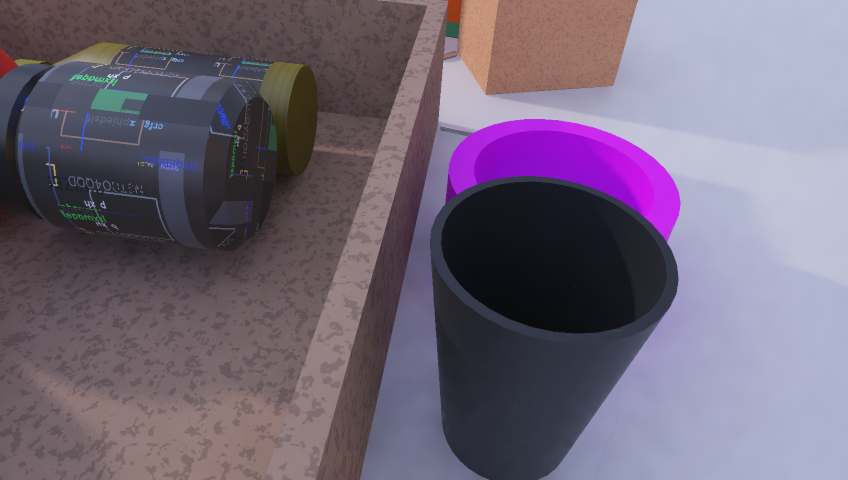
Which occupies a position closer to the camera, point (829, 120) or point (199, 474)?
point (199, 474)

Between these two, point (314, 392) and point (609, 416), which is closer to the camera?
point (314, 392)

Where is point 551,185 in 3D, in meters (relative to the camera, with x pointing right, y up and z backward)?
(0.039, 0.017, -0.187)

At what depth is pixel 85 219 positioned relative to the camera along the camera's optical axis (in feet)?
0.79

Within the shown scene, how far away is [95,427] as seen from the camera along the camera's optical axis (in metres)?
0.21

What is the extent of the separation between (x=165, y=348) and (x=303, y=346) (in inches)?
2.07

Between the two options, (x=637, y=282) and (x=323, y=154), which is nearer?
(x=637, y=282)

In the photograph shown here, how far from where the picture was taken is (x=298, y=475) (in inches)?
4.86

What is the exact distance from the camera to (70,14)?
35.5cm

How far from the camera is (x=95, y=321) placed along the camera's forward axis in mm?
241

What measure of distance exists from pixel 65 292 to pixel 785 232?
1.132ft

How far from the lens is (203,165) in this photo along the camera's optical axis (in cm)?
22.1

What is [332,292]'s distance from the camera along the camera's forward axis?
16.2cm

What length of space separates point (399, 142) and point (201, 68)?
0.13 meters

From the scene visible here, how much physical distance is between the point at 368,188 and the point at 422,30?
5.27 inches

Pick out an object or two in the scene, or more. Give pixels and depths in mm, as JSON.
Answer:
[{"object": "jar", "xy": [137, 153], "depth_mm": 222}]

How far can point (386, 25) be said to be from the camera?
1.098 ft

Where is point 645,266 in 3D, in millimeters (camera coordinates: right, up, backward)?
(63, -8, -173)
